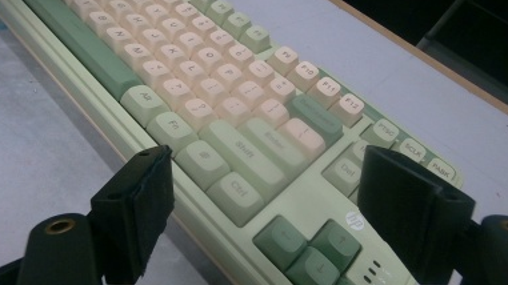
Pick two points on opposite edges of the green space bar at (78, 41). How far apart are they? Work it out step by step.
Physical span ≈ 1.7 cm
Endpoints: (69, 50), (90, 31)
Span in pixels = √((90 − 69)² + (50 − 31)²) = 28 px
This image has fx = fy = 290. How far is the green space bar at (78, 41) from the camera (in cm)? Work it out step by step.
Depth = focal length × physical span / span in pixels = 290 × 1.7 / 28 = 17.6 cm
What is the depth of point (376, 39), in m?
0.371
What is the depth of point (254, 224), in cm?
13.2
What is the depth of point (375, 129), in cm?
17.8
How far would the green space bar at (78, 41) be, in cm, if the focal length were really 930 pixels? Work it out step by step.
Depth = focal length × physical span / span in pixels = 930 × 1.7 / 28 = 56.5 cm
